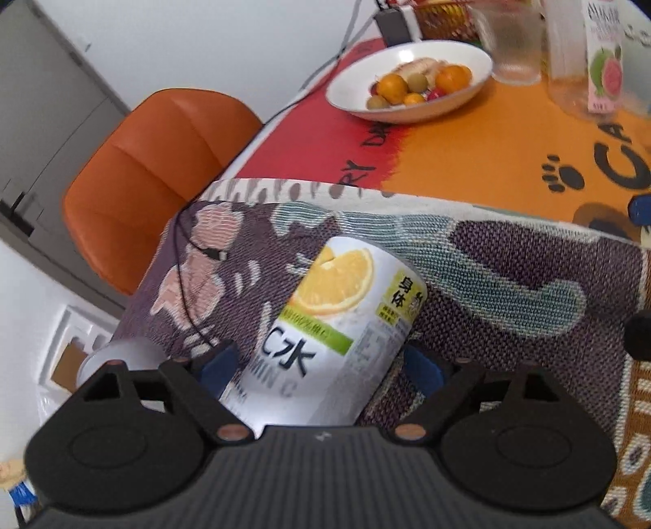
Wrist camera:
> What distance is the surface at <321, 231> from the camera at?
~0.22m
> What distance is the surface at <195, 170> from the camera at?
~0.58m
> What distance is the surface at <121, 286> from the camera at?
~0.44m
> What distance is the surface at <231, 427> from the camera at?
~0.06m
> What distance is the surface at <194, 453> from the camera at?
~0.05m
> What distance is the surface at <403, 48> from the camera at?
~0.32m
